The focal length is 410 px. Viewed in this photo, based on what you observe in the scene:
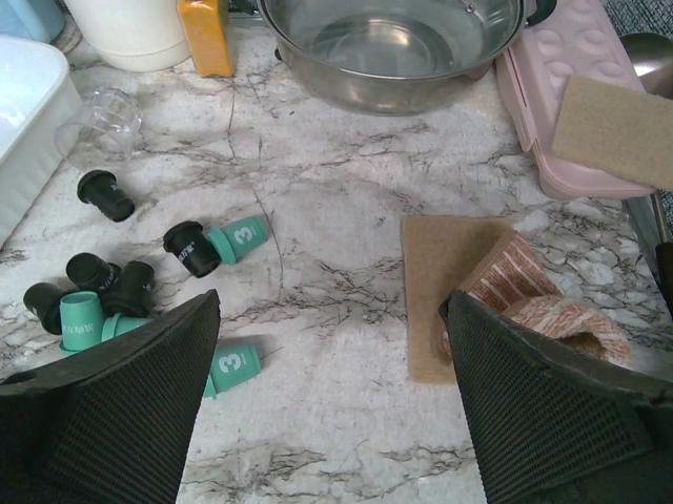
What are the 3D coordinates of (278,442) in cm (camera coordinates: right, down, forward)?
(-4.4, 13.7, 29.8)

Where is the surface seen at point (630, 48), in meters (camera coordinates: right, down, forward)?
(0.301, -0.212, 0.421)

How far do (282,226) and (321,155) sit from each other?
90mm

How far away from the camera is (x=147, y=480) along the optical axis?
0.093 meters

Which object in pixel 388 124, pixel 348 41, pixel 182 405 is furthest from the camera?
pixel 348 41

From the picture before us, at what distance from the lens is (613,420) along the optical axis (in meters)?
0.060

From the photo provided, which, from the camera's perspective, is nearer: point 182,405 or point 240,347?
point 182,405

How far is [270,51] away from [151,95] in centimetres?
14.6

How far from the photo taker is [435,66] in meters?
0.485

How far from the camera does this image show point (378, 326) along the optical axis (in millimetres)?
339

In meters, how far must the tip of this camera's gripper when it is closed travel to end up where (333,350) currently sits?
0.190

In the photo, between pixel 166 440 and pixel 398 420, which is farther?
pixel 398 420

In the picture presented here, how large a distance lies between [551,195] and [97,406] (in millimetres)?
407

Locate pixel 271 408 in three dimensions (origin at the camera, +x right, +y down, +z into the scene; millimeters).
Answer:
(-50, 116, 309)

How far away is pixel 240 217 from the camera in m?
0.384

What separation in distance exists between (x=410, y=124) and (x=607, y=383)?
1.338 feet

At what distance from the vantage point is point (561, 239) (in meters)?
0.379

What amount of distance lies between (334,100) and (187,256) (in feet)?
0.715

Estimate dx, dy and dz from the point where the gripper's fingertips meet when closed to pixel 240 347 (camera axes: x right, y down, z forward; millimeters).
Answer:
(-67, 50, 155)

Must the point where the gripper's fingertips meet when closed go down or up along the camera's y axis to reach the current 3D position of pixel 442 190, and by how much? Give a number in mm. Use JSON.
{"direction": "up", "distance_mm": 80}

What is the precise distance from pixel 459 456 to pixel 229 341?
19.3 centimetres

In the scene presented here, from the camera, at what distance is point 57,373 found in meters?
0.077

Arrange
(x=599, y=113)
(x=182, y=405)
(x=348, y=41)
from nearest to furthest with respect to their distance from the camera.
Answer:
1. (x=182, y=405)
2. (x=599, y=113)
3. (x=348, y=41)

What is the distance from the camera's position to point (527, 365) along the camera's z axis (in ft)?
0.286

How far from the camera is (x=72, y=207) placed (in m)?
0.386

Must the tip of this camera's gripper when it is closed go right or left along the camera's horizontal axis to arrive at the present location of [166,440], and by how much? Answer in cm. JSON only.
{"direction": "left", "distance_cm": 3.8}
